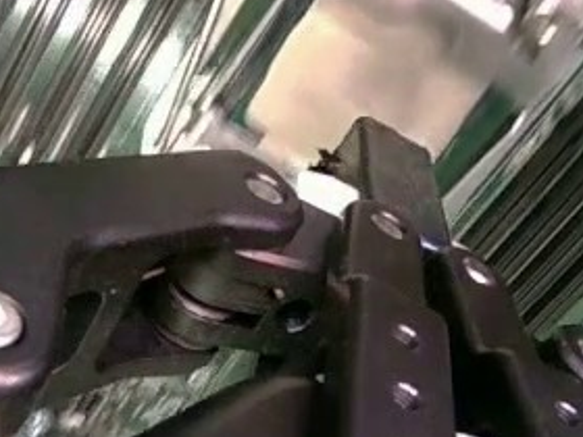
| more remote of the spot at (444, 423) and the spot at (500, 109) | the spot at (500, 109) |
| the spot at (219, 26) depth estimate | 0.178 m |
| viewer distance to the spot at (488, 184) | 0.199 m |
| farther from viewpoint the spot at (280, 159) vs the spot at (153, 433) | the spot at (280, 159) |
| camera depth of the spot at (534, 19) | 0.178 m |
